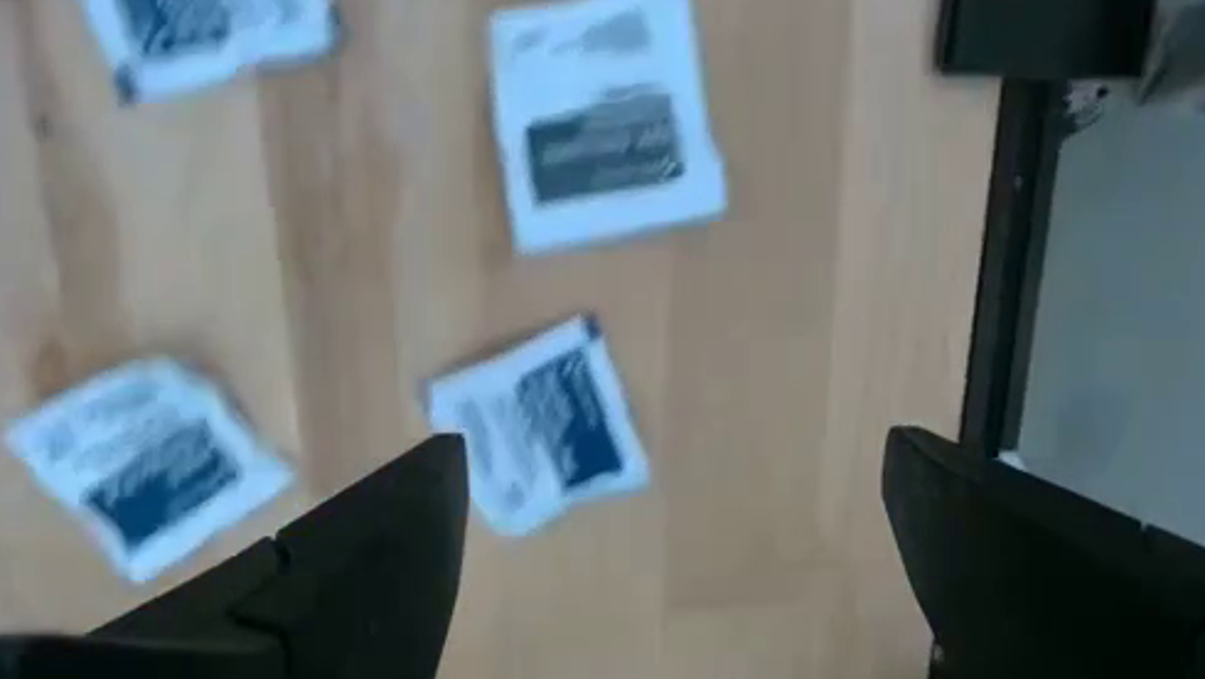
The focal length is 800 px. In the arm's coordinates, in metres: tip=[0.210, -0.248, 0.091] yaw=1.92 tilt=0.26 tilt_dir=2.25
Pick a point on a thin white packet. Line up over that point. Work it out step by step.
Thin white packet: pixel (532, 404)
Spot straight below the gripper: (547, 299)
Gap right in the picture ≈ -0.005 m
Gap up in the picture ≈ -0.027 m
Picture right, in the arm's axes = (cos(yaw), sin(yaw)) = (cos(1.92), sin(1.92)) = (-0.342, 0.940)
Picture up, in the arm's axes = (-sin(yaw), cos(yaw)) = (-0.940, -0.342)
Move = gap right × picture right + gap up × picture up = -0.005 × (-0.342, 0.940) + (-0.027) × (-0.940, -0.342) = (0.027, 0.005) m
Goal = tip + move = (0.210, -0.248) + (0.027, 0.005) = (0.237, -0.243) m
Length of the move = √(0.027² + 0.005²) = 0.027 m
Lined up to begin with (within 0.02 m)? 0.027 ≥ 0.02, so no
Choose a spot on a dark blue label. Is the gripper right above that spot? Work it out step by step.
Dark blue label: pixel (183, 471)
Spot straight below the gripper: (547, 299)
Gap right in the picture ≈ -0.089 m
Gap up in the picture ≈ -0.036 m
Picture right, in the arm's axes = (cos(yaw), sin(yaw)) = (cos(1.92), sin(1.92)) = (-0.342, 0.940)
Picture up, in the arm's axes = (-sin(yaw), cos(yaw)) = (-0.940, -0.342)
Move = gap right × picture right + gap up × picture up = -0.089 × (-0.342, 0.940) + (-0.036) × (-0.940, -0.342) = (0.064, -0.071) m
Goal = tip + move = (0.210, -0.248) + (0.064, -0.071) = (0.274, -0.319) m
Length of the move = √(0.064² + (-0.071)²) = 0.096 m
Lined up (within 0.02 m)? 0.096 ≥ 0.02, so no
